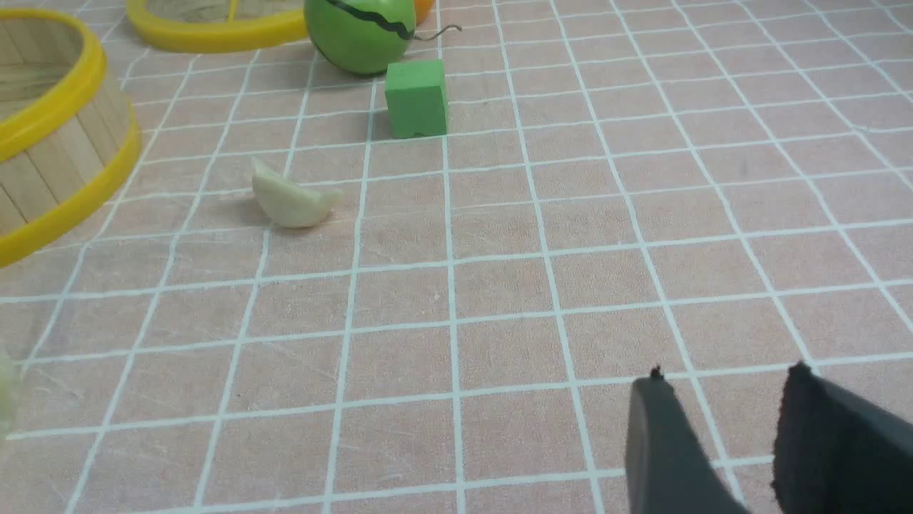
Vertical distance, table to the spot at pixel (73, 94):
2.4 inches.
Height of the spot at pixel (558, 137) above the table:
0.0 inches.
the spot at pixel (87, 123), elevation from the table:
1.7 inches.
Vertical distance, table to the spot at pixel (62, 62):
1.4 inches.
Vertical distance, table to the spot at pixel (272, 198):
0.8 inches.
